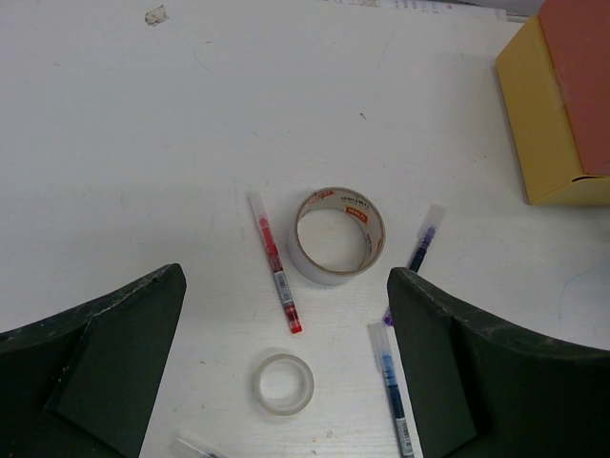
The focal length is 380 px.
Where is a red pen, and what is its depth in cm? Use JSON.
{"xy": [280, 279], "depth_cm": 34.9}
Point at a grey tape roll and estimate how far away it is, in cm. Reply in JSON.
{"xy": [341, 199], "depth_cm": 36.2}
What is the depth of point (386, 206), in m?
0.396
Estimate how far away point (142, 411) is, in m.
0.112
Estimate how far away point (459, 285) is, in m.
0.380
